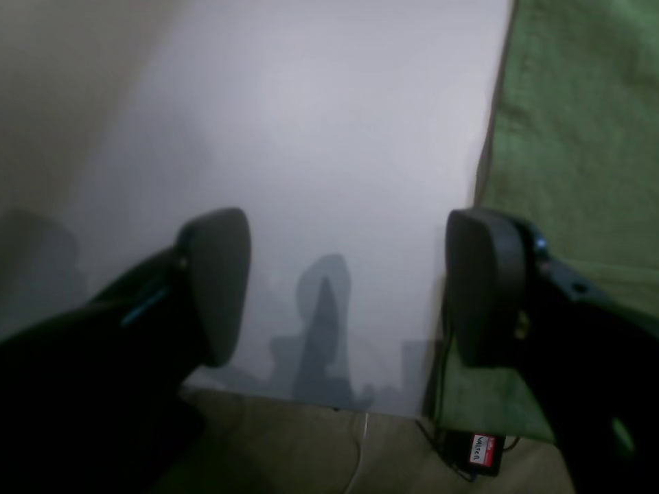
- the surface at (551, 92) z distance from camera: 19 centimeters
